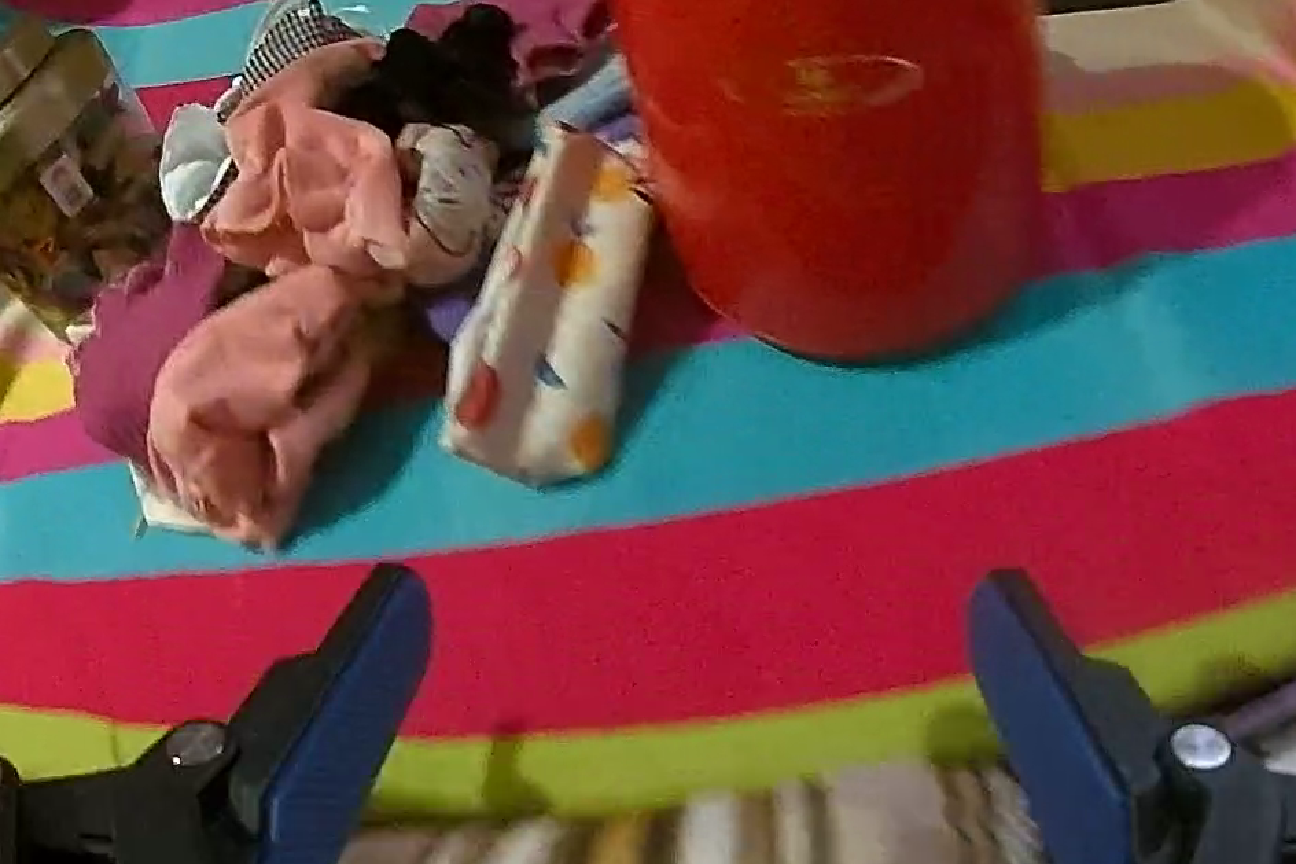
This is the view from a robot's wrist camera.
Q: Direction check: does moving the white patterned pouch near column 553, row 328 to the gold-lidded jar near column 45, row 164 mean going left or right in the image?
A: left
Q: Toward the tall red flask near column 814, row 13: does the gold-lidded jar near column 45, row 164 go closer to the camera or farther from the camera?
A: closer
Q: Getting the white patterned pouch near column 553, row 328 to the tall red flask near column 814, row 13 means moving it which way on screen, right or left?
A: right
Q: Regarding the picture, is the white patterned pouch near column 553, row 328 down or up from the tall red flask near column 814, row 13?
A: down
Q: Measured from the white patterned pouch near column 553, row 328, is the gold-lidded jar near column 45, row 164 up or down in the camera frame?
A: up
